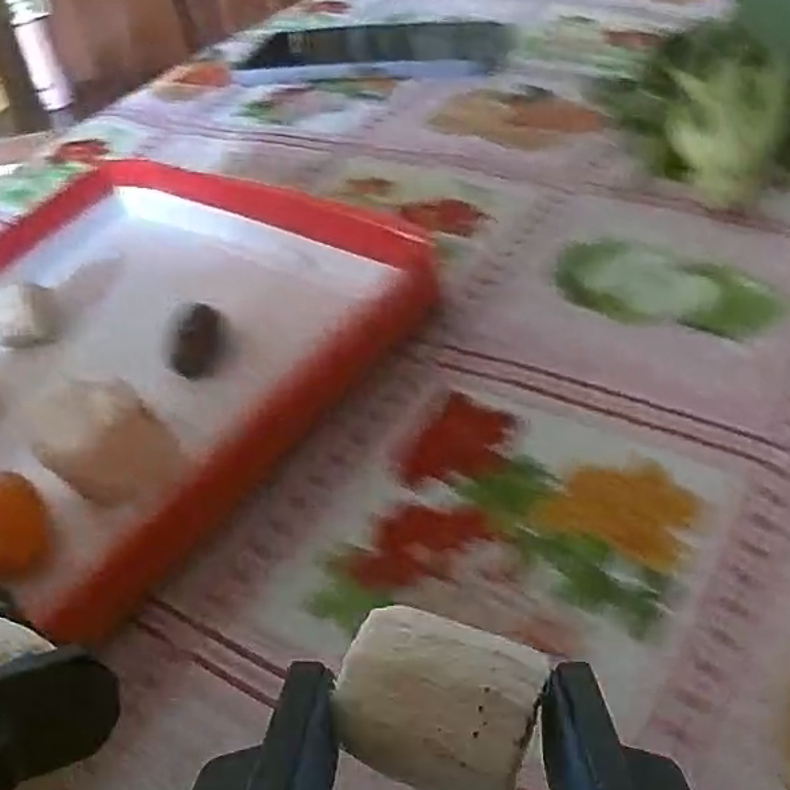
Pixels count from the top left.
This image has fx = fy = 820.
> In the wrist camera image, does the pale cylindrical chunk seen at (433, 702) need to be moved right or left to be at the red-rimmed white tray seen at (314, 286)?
left
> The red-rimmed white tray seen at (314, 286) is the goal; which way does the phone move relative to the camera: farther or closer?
closer
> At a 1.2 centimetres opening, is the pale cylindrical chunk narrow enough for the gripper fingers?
nope
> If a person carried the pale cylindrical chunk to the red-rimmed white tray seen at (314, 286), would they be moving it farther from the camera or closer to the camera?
farther
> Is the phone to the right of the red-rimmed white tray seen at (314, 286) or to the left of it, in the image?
right
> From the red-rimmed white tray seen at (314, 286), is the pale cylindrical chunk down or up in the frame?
down
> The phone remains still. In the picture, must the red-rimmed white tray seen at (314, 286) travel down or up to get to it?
up
